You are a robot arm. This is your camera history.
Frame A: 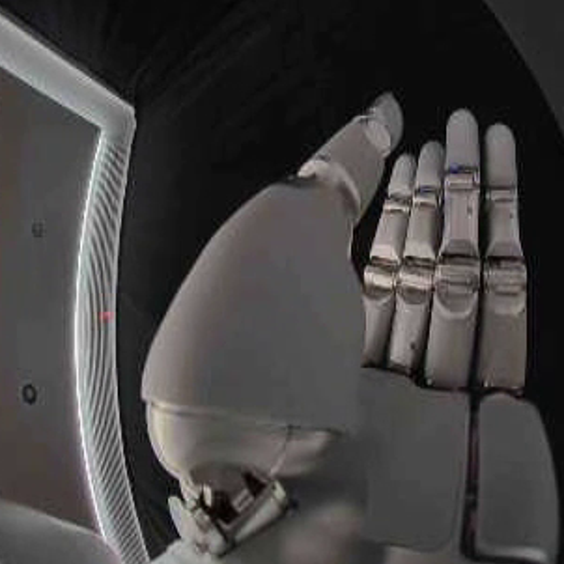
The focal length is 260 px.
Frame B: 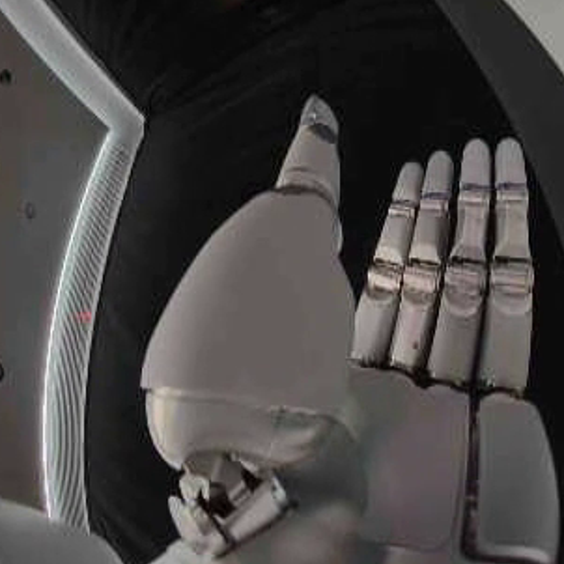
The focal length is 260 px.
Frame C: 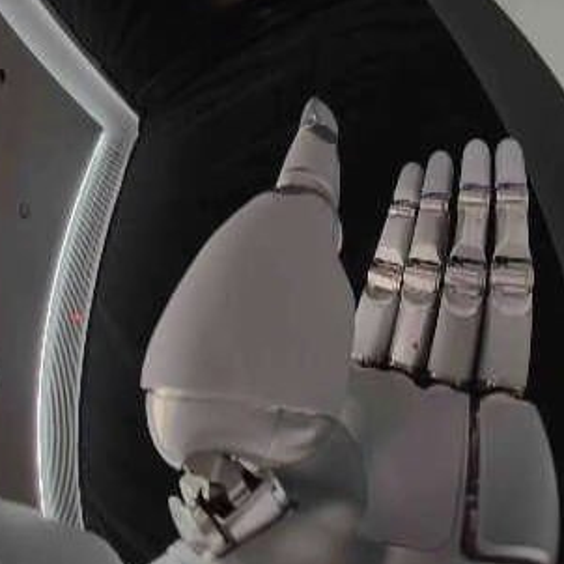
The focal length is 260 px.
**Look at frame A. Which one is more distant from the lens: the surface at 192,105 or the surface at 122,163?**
the surface at 122,163

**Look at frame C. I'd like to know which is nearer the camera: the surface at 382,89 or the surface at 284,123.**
the surface at 382,89

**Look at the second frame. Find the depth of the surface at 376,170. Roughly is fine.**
~64 cm

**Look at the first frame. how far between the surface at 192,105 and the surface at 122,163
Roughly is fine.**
~67 cm

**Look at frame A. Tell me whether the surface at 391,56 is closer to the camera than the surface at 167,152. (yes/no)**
yes

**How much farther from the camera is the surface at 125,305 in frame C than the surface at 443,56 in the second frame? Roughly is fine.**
54 cm

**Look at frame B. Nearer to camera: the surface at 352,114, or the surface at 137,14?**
the surface at 352,114

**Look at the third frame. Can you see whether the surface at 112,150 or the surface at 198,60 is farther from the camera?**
the surface at 112,150

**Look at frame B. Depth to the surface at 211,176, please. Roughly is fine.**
~98 cm

